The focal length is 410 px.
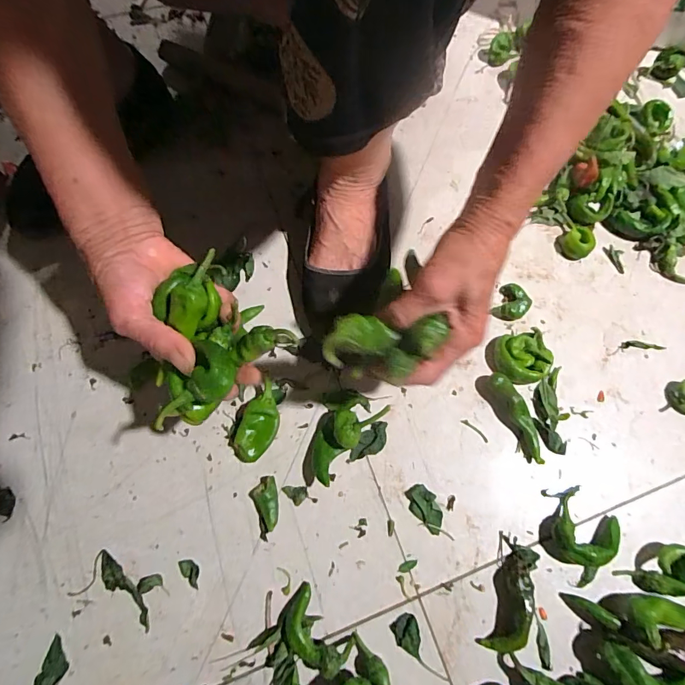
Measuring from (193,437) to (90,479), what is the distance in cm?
9.6

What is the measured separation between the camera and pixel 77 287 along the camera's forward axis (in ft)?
1.430

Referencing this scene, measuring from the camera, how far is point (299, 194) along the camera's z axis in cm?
48.9

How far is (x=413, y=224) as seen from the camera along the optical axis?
48.1 centimetres

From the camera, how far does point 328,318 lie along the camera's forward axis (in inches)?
16.51

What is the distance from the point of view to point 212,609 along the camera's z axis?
34.7cm

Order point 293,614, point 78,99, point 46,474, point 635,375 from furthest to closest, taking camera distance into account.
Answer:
point 635,375, point 46,474, point 293,614, point 78,99

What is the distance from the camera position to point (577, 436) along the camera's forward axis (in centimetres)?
40.3

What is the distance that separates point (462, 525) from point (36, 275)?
1.622 feet

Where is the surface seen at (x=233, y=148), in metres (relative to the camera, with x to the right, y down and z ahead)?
(-0.135, -0.240, 0.509)

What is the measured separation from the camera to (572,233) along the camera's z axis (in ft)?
1.547

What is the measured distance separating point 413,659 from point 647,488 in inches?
10.46

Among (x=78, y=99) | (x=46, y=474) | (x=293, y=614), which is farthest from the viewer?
(x=46, y=474)

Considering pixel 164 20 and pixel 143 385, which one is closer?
pixel 143 385

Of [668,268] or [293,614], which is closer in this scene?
[293,614]

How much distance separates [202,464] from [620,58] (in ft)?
1.472

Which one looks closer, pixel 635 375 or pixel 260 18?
pixel 635 375

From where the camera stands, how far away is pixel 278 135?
513mm

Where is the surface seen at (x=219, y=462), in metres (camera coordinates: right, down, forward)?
(-0.115, 0.112, 0.386)

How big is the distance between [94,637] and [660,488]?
52.0 centimetres

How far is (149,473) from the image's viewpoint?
38.1 cm

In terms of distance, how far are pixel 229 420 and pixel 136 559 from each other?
0.453 feet

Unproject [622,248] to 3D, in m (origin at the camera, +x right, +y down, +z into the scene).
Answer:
(0.332, -0.111, 0.488)
